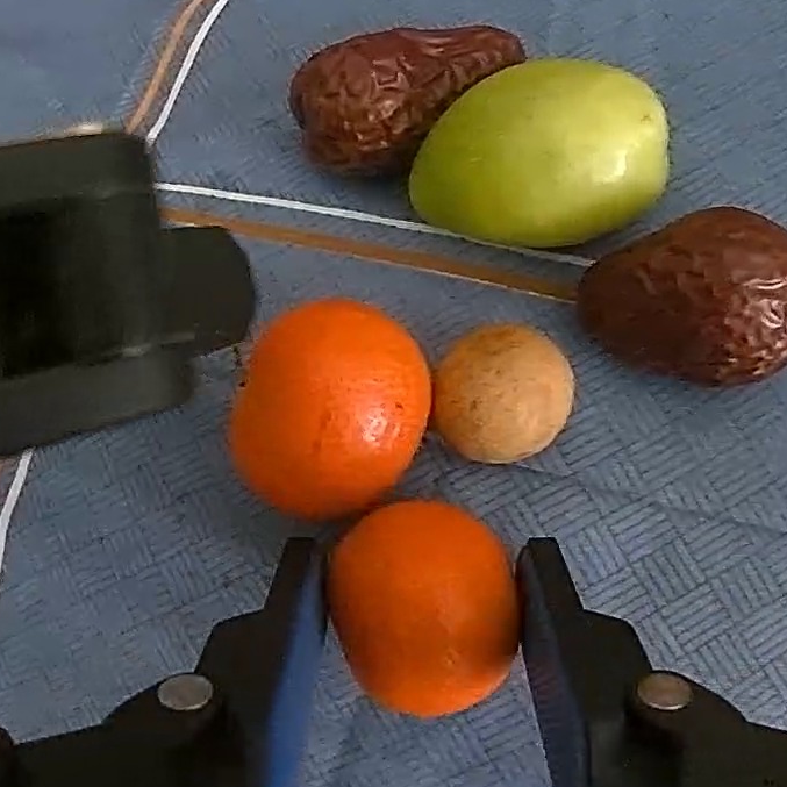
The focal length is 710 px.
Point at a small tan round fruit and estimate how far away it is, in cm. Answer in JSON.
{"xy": [505, 377], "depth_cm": 12.1}
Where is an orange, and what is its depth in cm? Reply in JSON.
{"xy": [420, 581], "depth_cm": 10.4}
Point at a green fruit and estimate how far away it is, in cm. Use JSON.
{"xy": [549, 151], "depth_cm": 12.1}
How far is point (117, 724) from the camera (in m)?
0.07
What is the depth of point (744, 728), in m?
0.07
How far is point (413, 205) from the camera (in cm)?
14.1
